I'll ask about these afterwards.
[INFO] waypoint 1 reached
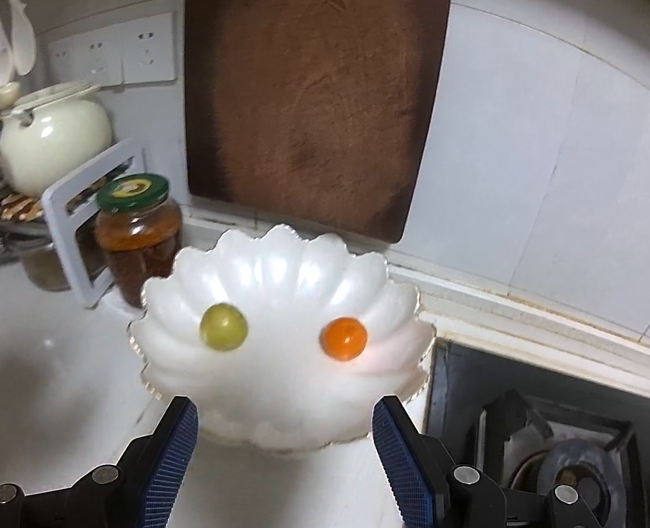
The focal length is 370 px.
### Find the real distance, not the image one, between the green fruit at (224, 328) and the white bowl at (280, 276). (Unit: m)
about 0.121 m

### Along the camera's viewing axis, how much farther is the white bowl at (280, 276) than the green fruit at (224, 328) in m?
about 0.104 m

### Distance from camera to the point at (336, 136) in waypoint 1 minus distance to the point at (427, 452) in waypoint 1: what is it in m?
about 0.271 m

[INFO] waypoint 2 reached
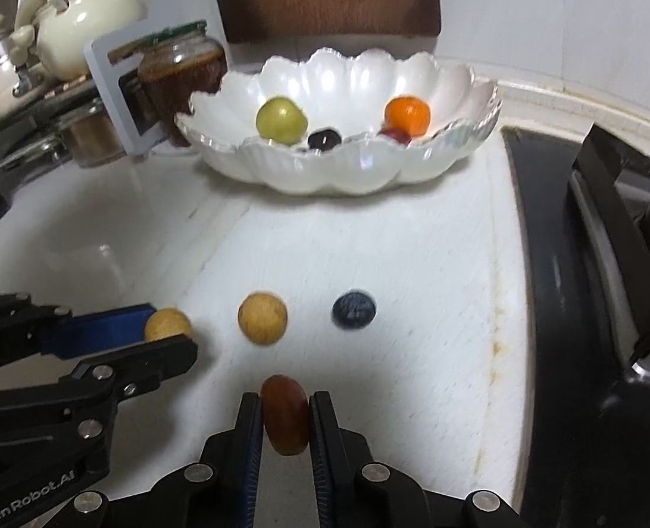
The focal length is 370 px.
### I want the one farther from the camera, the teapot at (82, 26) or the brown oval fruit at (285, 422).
the teapot

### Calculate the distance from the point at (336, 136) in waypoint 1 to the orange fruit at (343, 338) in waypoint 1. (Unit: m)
about 0.200 m

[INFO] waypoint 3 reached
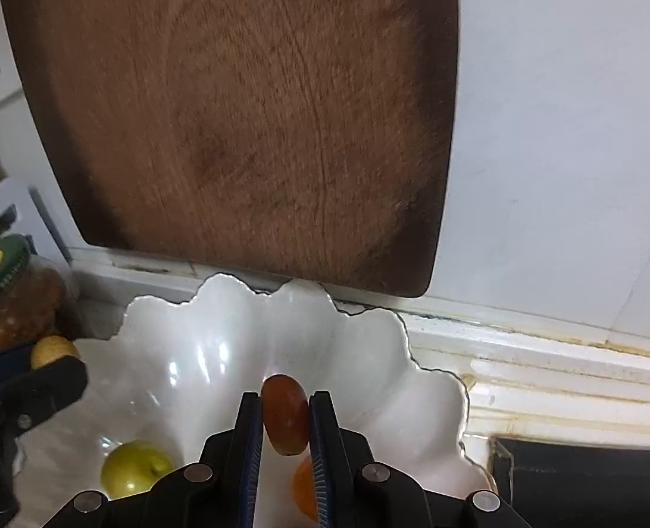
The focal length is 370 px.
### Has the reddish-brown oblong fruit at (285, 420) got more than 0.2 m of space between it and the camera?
no

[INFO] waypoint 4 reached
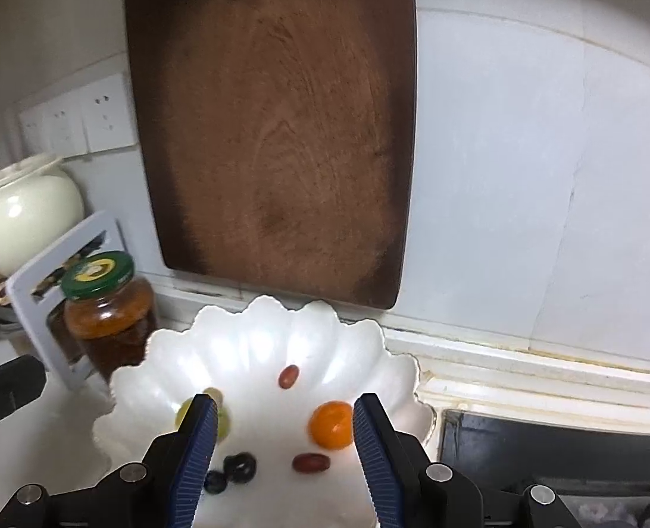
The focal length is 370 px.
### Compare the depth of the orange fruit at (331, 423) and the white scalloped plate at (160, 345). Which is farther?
the white scalloped plate

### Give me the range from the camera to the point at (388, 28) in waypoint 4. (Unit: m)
about 0.221 m

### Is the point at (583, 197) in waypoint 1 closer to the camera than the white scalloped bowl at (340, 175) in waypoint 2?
no

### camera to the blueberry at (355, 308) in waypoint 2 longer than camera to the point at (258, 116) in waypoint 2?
no

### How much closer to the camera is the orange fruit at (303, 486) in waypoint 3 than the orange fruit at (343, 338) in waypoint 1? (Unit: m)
0.178 m

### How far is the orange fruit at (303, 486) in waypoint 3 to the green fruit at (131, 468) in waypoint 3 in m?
about 0.099 m

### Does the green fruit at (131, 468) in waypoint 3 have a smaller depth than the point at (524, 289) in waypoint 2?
yes

